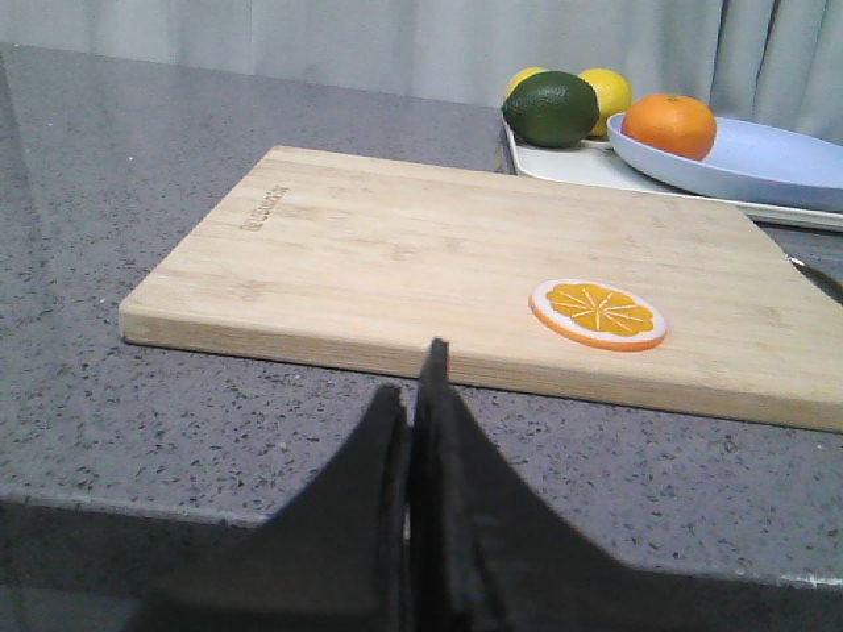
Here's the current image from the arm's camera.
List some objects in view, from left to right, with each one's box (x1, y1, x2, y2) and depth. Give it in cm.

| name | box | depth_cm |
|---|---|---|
| wooden cutting board | [120, 146, 843, 432] | 30.7 |
| dark green avocado | [502, 71, 599, 149] | 57.0 |
| white tray | [503, 122, 843, 232] | 57.5 |
| orange slice | [530, 279, 668, 350] | 28.0 |
| yellow lemon | [578, 67, 632, 137] | 63.3 |
| light blue plate | [607, 113, 843, 212] | 62.2 |
| orange fruit | [622, 93, 717, 161] | 52.5 |

